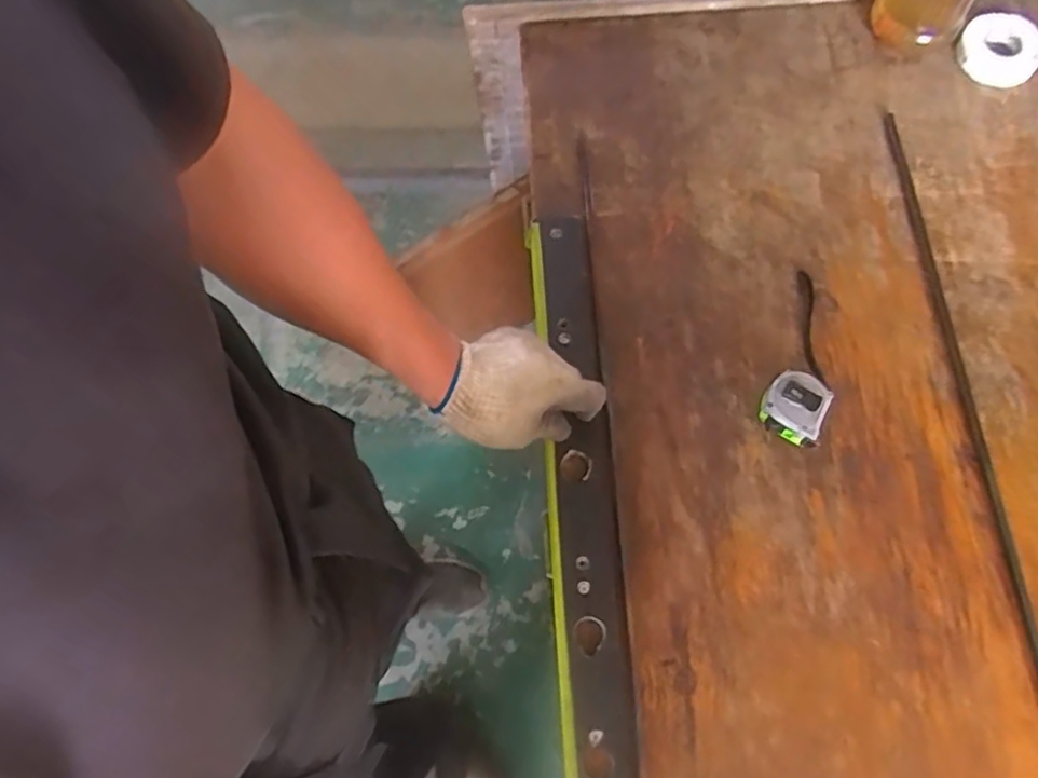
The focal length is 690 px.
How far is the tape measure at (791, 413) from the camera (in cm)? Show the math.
Endpoints: (807, 373), (784, 440)
Real span ≈ 6.4 cm
Span in pixels = √((807 - 784)² + (440 - 373)²) = 71 px
Distance from the camera = focal length · real span / span in pixels = 690 · 6.4 / 71 = 62.2 cm
